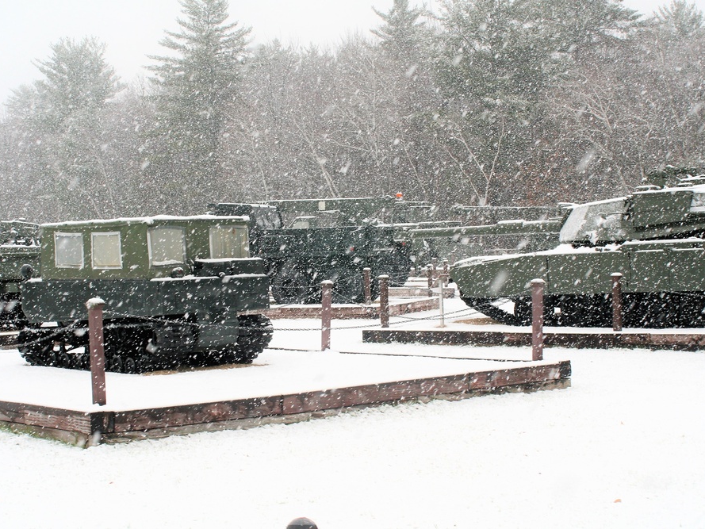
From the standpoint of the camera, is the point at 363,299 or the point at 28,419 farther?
the point at 363,299

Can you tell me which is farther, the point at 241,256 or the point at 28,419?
the point at 241,256

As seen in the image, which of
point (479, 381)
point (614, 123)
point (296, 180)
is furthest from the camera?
point (296, 180)

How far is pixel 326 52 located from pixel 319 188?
13229 mm

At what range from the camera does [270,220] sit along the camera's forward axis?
781 inches

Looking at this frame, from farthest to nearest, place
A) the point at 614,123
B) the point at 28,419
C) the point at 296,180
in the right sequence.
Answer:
the point at 296,180, the point at 614,123, the point at 28,419

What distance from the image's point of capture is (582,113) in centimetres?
3308

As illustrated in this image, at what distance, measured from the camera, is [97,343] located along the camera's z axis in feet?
22.4

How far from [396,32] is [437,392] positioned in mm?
35256

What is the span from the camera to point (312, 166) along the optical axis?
38.4m

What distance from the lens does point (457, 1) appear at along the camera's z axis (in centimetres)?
3380

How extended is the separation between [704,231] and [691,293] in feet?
3.67

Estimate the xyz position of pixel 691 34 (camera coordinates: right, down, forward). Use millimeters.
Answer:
(20670, -14038, 48095)

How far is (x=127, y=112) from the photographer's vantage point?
164 ft

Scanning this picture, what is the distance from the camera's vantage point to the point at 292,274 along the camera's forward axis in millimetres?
19165

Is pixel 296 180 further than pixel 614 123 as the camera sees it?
Yes

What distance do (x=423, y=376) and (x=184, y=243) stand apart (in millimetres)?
3504

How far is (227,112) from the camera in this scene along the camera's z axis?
129ft

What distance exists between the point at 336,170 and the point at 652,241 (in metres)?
26.5

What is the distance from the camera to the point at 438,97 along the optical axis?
37.3 metres

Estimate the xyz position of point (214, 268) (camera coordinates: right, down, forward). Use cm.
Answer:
(-168, 5, 955)

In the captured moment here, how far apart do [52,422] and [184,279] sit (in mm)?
2784

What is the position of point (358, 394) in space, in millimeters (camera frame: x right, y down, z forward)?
(53, 1248, 7547)
